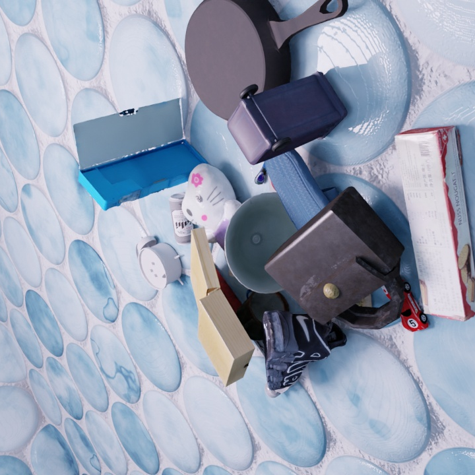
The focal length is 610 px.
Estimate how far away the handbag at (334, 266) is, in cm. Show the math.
Edge pixels: (304, 224), (392, 322)
Actual size parallel to the image plane ≈ 20.3 cm
Apparent size = √((392 − 304)² + (322 − 224)²) = 132 px
Distance = focal length × actual size ÷ apparent size = 610 × 20.3 ÷ 132 = 93.8 cm
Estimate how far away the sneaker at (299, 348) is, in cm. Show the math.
Edge pixels: (275, 310), (275, 396)
Actual size parallel to the image plane ≈ 15.7 cm
Apparent size = 396 − 310 = 86 px
Distance = focal length × actual size ÷ apparent size = 610 × 15.7 ÷ 86 = 111.4 cm
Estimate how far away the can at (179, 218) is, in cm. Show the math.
Edge pixels: (177, 193), (186, 243)
Actual size parallel to the image plane ≈ 11.0 cm
Apparent size = √((186 − 177)² + (243 − 193)²) = 51 px
Distance = focal length × actual size ÷ apparent size = 610 × 11.0 ÷ 51 = 131.6 cm
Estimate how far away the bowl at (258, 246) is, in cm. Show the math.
Edge pixels: (262, 193), (262, 294)
Actual size parallel to the image plane ≈ 17.5 cm
Apparent size = 294 − 193 = 101 px
Distance = focal length × actual size ÷ apparent size = 610 × 17.5 ÷ 101 = 105.7 cm
